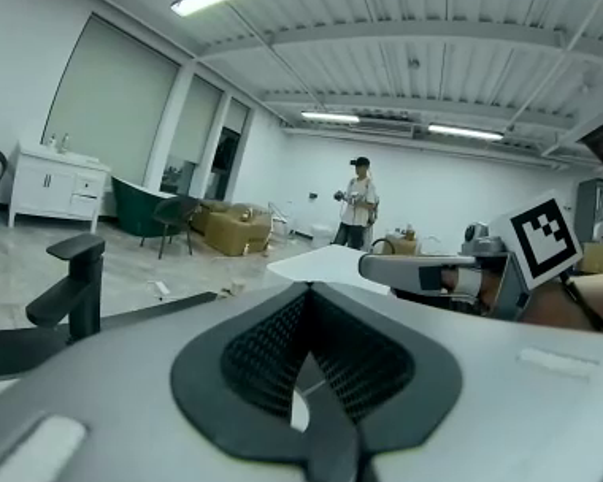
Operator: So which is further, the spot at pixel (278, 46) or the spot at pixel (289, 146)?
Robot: spot at pixel (289, 146)
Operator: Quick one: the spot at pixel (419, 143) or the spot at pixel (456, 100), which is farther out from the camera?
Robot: spot at pixel (419, 143)
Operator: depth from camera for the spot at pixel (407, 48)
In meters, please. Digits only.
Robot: 1.88
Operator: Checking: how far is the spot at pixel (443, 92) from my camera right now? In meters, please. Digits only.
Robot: 2.57
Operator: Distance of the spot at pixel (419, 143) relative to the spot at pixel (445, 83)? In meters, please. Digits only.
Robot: 1.76
